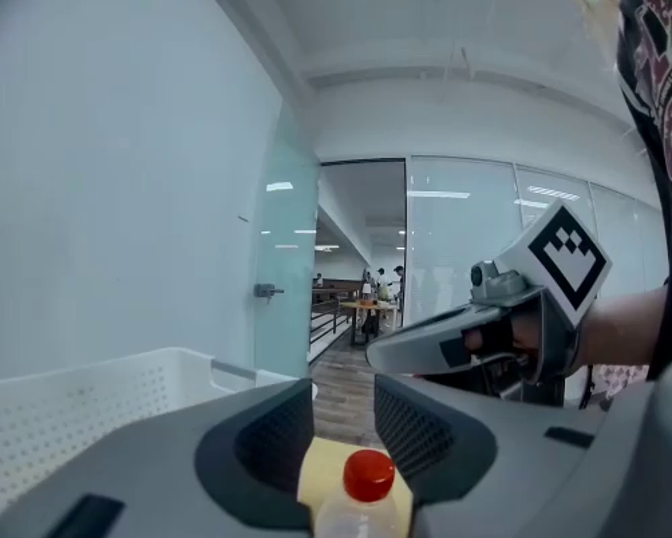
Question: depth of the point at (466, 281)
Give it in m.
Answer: 1.602 m

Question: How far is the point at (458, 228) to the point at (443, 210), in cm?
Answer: 20.8 cm

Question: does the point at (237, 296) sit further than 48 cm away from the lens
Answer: yes

